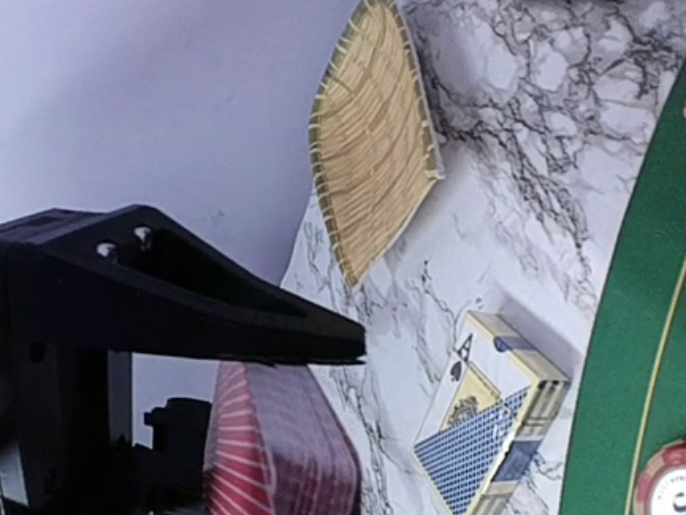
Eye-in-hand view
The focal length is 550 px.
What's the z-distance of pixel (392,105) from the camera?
I'd estimate 16.1 inches.
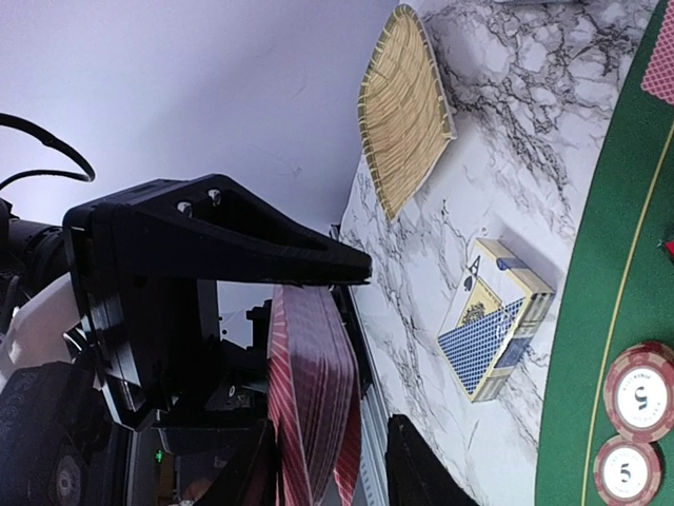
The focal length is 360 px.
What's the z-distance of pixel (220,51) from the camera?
I'd estimate 17.2 inches.
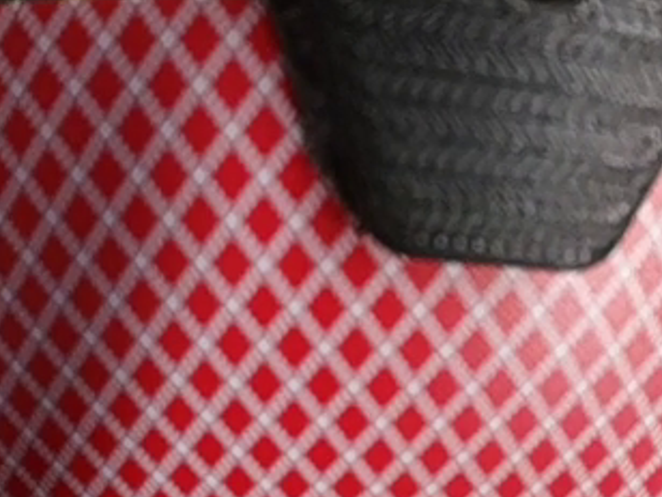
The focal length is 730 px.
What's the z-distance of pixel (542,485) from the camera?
I'd estimate 1.9 inches.
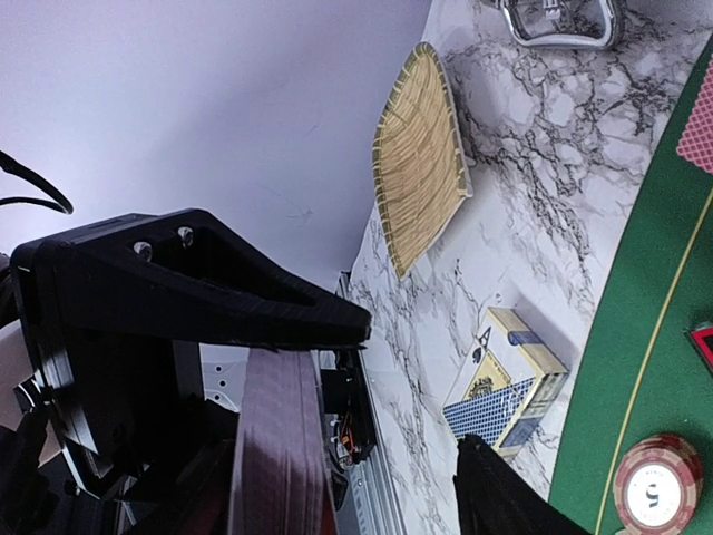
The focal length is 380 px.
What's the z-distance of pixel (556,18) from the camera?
I'd estimate 6.7 inches.
